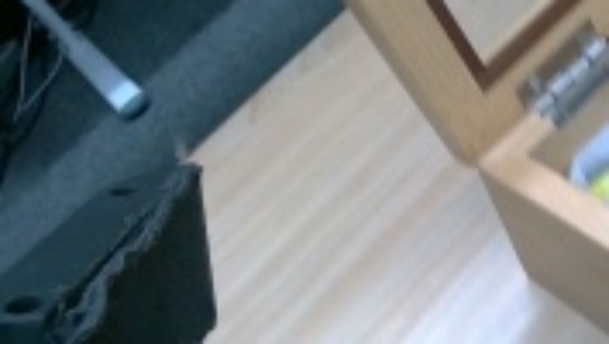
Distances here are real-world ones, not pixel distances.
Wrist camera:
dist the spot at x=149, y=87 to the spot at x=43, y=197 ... 33 cm
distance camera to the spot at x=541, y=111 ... 25 cm
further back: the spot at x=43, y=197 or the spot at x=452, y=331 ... The spot at x=43, y=197
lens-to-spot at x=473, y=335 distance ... 29 cm
